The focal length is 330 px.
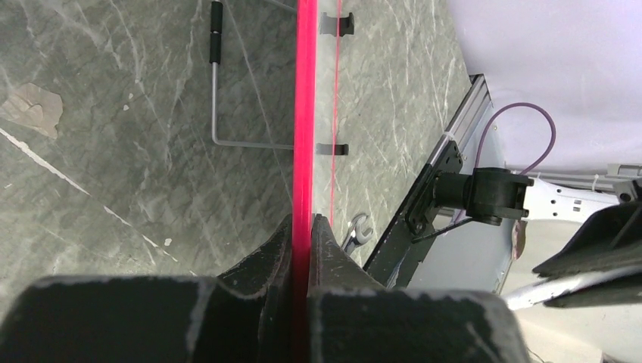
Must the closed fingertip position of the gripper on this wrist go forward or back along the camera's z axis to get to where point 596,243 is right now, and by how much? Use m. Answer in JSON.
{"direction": "forward", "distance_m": 0.045}

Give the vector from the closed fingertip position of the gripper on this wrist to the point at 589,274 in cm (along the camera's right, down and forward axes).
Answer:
(15.1, 3.1, 2.5)

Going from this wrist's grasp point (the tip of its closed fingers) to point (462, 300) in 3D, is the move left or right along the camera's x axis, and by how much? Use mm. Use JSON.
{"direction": "right", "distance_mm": 21}

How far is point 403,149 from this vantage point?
1.742 feet

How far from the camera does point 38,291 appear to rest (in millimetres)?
35

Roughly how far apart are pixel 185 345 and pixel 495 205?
53.6cm

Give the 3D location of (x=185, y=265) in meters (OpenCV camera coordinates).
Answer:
(-0.128, 0.079, 0.311)

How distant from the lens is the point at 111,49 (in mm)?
254

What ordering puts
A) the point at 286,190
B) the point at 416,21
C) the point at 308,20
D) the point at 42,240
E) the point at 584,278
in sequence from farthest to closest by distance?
the point at 416,21 > the point at 286,190 > the point at 42,240 > the point at 584,278 > the point at 308,20

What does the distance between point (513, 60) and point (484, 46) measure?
0.206 feet

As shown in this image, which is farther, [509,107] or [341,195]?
[509,107]

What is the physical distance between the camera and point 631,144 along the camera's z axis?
0.640m

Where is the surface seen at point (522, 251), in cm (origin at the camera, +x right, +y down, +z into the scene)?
(62.2, 20.9, 99.5)

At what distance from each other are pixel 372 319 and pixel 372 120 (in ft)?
1.507

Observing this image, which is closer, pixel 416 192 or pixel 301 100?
pixel 301 100

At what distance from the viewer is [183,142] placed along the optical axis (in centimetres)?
29.9

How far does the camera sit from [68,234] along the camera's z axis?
0.247 metres

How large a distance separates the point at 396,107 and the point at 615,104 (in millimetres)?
444

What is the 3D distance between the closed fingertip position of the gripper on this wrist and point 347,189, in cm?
30.6

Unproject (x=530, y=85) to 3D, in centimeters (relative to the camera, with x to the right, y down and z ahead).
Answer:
(43.0, -20.0, 66.2)

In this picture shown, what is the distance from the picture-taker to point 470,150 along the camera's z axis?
27.36 inches

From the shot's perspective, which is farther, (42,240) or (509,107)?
(509,107)

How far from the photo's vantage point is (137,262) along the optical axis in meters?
0.282

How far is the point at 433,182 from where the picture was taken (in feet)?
1.917

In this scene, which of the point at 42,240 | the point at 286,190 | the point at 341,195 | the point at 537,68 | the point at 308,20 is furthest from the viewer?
the point at 537,68

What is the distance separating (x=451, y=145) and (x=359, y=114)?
0.261 meters

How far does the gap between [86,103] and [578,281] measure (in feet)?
1.129
